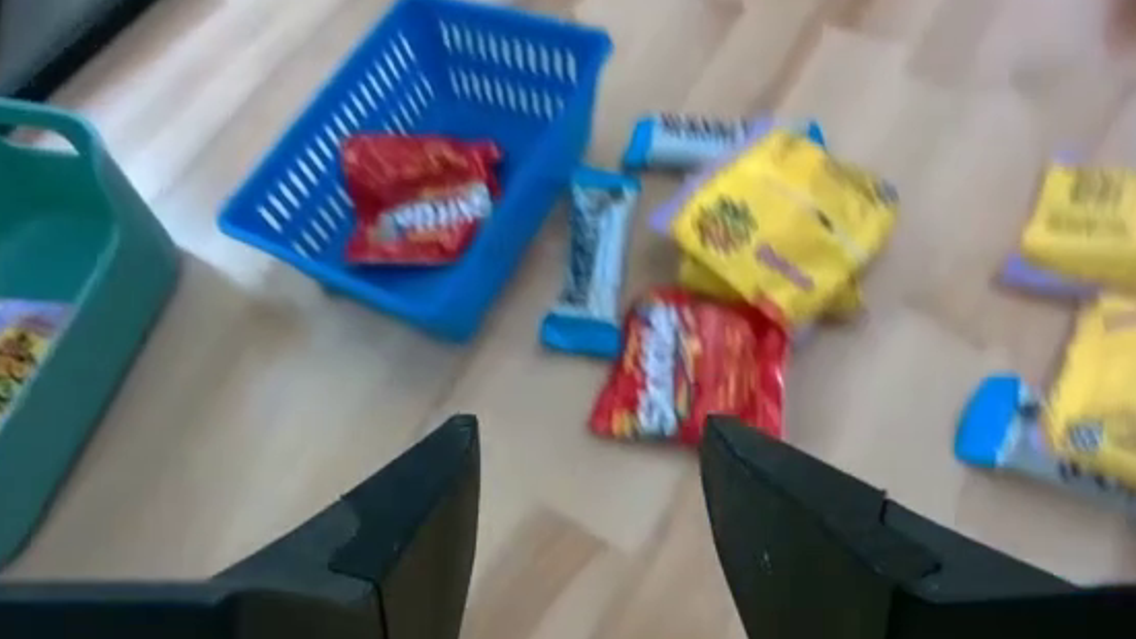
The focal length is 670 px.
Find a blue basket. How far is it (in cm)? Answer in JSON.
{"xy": [469, 71], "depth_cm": 33.8}
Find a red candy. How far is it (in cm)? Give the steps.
Pixel: (702, 361)
Endpoints: (619, 360), (781, 378)
Size in the image = sqrt((781 - 619)^2 + (378 - 360)^2) = 163 px
Physical size ≈ 6.0 cm
Depth = focal length * physical size / size in the image = 670 * 6.0 / 163 = 24.7 cm
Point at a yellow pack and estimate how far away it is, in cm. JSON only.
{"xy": [1114, 421], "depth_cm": 21.1}
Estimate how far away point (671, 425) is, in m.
0.247
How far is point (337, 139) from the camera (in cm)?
31.0
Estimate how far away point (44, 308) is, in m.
0.309
